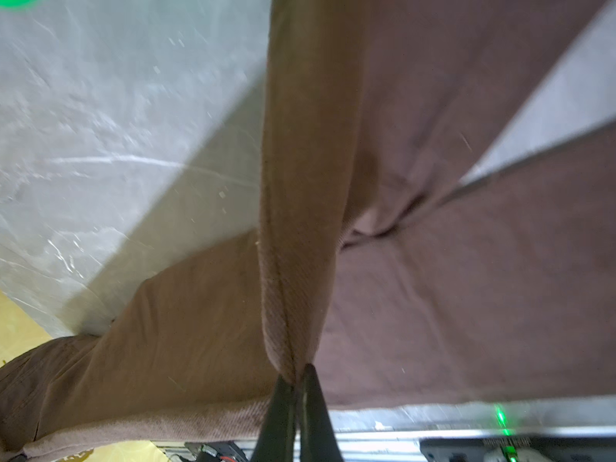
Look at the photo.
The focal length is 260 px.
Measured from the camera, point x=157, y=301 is 11.7 inches away.
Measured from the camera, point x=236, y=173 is 9.2 inches away.
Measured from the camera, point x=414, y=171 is 7.6 inches away.
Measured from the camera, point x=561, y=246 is 7.7 inches away.
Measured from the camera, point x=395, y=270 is 9.2 inches away.
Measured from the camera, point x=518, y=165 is 7.1 inches away.
